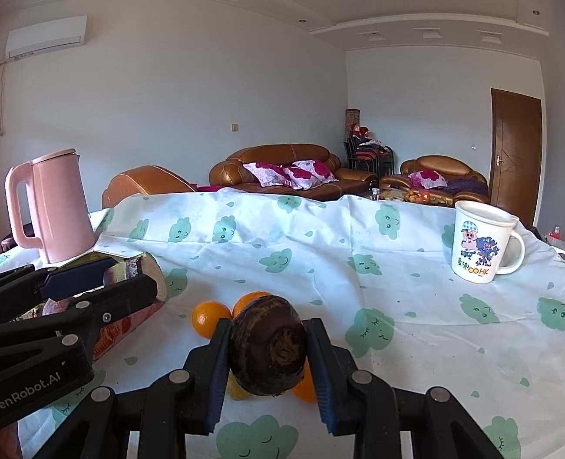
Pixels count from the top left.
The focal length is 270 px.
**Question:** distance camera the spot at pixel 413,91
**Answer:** ~3.562 m

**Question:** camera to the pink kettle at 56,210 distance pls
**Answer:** ~0.375 m

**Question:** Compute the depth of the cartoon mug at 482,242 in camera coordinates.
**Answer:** ~0.277 m

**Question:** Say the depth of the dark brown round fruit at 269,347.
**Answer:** ~0.099 m

